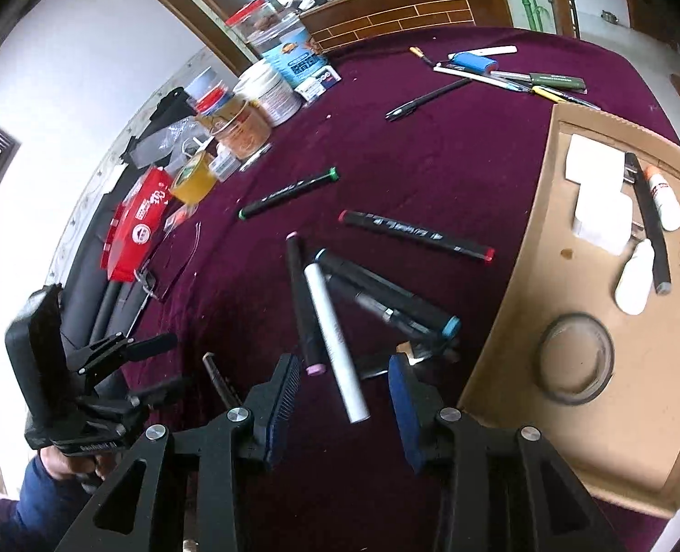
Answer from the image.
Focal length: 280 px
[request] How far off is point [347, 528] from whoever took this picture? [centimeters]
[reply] Its depth is about 15.2 centimeters.
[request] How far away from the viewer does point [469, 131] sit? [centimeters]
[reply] It's about 25.8 centimeters away.
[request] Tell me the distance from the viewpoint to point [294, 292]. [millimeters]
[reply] Maybe 257 millimeters.
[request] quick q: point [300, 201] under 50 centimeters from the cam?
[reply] yes
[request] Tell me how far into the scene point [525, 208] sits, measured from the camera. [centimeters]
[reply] Around 19.7 centimeters.
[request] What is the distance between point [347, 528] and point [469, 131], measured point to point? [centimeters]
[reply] Around 39.9 centimeters, point to point.
